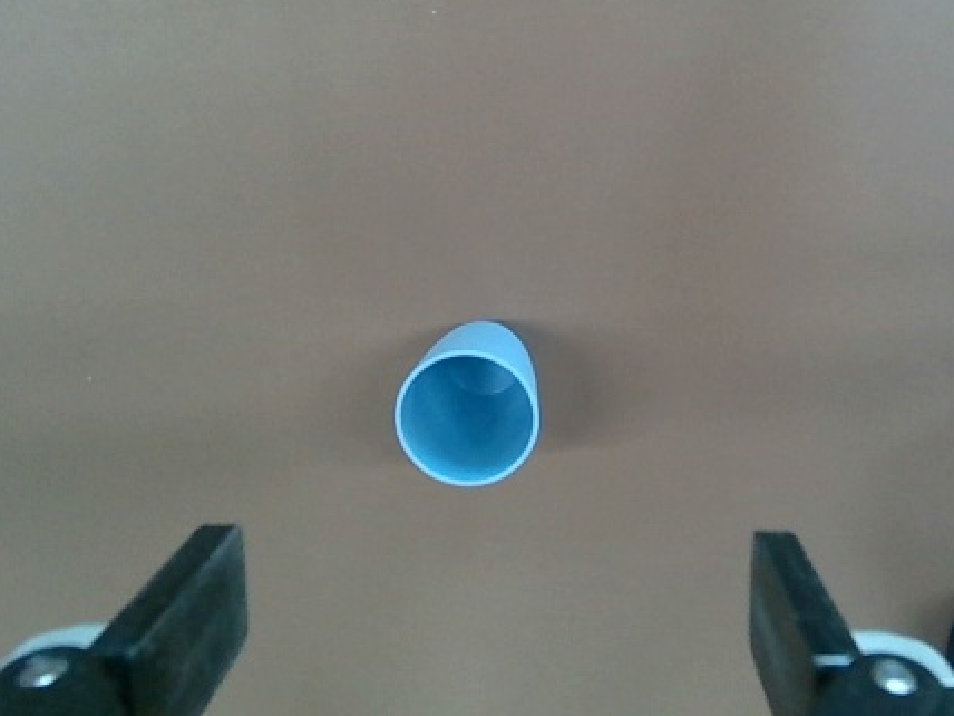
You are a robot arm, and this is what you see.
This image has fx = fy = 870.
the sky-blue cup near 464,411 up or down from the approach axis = down
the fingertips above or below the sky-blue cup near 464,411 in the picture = below
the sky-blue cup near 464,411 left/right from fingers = left by 47 mm
